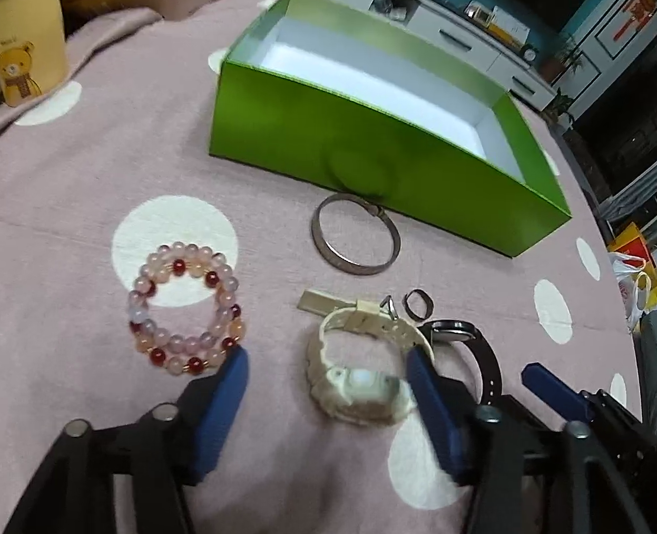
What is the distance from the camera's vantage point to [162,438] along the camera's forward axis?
0.062 m

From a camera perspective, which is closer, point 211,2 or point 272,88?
point 272,88

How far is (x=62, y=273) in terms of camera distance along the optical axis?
12.9 cm

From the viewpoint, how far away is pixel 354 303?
0.538 feet

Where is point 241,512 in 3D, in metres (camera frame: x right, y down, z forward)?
(-0.040, 0.114, 0.115)

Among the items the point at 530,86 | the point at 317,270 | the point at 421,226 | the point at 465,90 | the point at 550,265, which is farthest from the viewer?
the point at 530,86

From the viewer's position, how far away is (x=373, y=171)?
200mm

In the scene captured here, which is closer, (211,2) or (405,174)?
(405,174)

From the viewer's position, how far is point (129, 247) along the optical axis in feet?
0.496

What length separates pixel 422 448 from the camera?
0.160 m

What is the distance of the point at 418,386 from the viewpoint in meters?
0.105

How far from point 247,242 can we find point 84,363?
0.112 m

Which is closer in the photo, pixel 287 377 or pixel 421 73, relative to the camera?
pixel 287 377

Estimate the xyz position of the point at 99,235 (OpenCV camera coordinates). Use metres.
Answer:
(-0.127, -0.017, 0.146)

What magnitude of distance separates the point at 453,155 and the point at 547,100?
241.3cm

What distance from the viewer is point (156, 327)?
135 millimetres

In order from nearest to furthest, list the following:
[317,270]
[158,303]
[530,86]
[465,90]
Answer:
[158,303], [317,270], [465,90], [530,86]

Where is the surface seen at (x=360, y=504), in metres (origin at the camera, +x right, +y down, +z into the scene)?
(0.017, 0.123, 0.134)

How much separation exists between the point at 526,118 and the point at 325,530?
70.5cm

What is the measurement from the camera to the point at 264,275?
175 millimetres

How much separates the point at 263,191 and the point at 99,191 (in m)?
0.106

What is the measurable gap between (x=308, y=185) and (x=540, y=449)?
19.7cm

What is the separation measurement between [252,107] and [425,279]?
156mm
